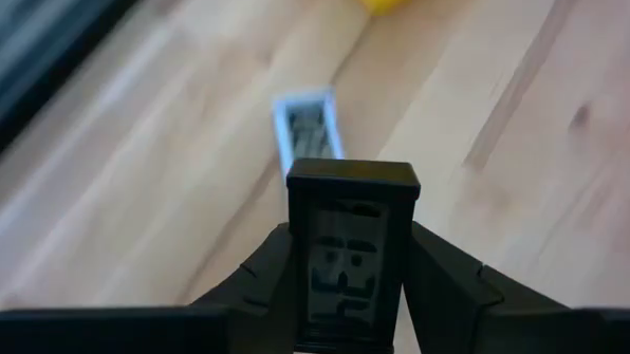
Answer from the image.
Compute the depth of the small dark rectangular block seen at (351, 259) in camera coordinates.
A) 5.3 in B) 3.6 in
-> B)
Depth of the spot at pixel (517, 295) from the viewer?
A) 4.6 in B) 2.4 in
-> B)
Which is the more faraway one, the spot at pixel (429, 159) or the spot at pixel (333, 317)?
A) the spot at pixel (333, 317) B) the spot at pixel (429, 159)
-> B)
Estimate depth: the spot at pixel (449, 284).
A) 5.7 in B) 1.3 in C) 2.7 in D) 12.2 in
-> C)
